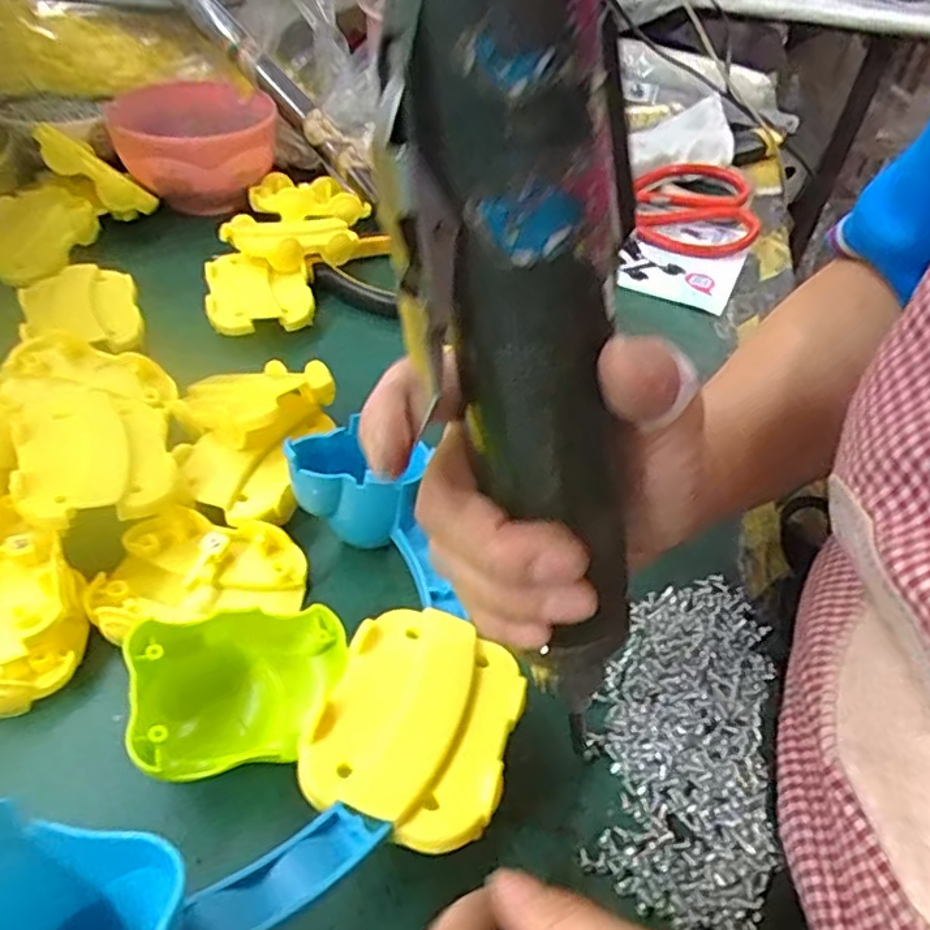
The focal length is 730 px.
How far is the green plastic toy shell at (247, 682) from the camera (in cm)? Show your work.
Edge pixels: (122, 654), (347, 654)
Actual size ≈ 8.4 cm
Size in the image = 347 - 122 = 225 px
Distance = focal length · actual size / size in the image = 730 · 8.4 / 225 = 27.3 cm
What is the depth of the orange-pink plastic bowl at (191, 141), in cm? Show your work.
Edge pixels: (105, 123), (277, 123)
Actual size ≈ 13.0 cm
Size in the image = 277 - 105 = 172 px
Distance = focal length · actual size / size in the image = 730 · 13.0 / 172 = 55.2 cm
